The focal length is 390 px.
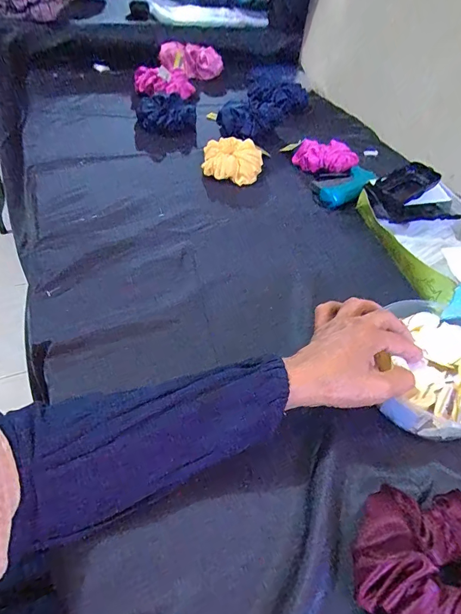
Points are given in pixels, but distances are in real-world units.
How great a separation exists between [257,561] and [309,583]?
39 millimetres

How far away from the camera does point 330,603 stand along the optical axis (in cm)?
27.3

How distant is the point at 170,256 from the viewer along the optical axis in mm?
523

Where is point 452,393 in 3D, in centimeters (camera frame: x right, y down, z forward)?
(20.2, 7.9, 35.5)

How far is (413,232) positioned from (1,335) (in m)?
1.375

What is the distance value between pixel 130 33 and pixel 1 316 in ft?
3.285

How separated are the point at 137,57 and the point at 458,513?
1.249 meters

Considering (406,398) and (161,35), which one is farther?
(161,35)

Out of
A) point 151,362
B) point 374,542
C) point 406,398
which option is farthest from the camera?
point 151,362

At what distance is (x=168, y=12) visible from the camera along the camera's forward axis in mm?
1103

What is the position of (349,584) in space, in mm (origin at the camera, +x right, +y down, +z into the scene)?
(86, 199, 279)

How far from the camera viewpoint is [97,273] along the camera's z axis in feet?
1.589

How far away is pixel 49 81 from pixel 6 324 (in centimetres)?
82.6

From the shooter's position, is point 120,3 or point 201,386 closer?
point 201,386

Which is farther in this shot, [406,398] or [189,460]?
[406,398]

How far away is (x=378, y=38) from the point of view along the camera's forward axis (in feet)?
3.033

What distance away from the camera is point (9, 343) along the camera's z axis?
1410 mm

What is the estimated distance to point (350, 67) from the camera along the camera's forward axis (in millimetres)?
991

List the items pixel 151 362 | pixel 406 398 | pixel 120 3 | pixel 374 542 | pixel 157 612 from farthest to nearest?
1. pixel 120 3
2. pixel 151 362
3. pixel 406 398
4. pixel 374 542
5. pixel 157 612

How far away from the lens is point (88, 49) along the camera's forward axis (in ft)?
3.272

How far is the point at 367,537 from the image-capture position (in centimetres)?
29.9

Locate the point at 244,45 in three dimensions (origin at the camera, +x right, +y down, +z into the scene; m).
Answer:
(0.041, -0.749, 1.118)

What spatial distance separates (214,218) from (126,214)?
5.14 inches
